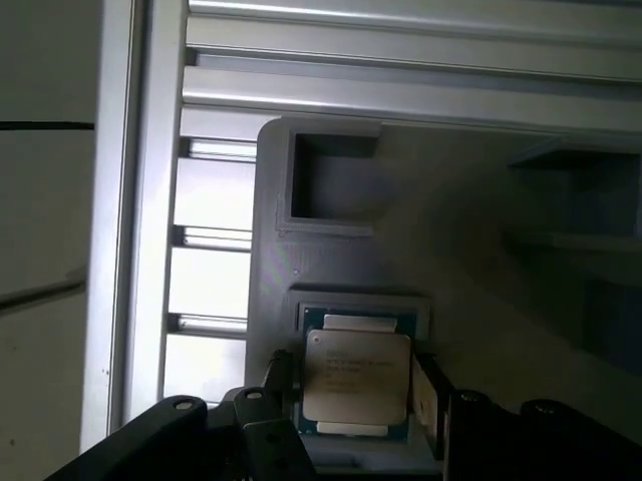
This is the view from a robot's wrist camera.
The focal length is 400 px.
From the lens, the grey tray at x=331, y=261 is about 17.0 centimetres away.
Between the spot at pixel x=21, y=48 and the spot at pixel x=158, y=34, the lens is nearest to the spot at pixel x=158, y=34.
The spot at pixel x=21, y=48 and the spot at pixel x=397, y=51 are 120.8 centimetres apart.
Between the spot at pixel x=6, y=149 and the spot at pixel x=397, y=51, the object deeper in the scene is the spot at pixel x=6, y=149.
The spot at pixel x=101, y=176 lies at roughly 17.6 centimetres from the camera.
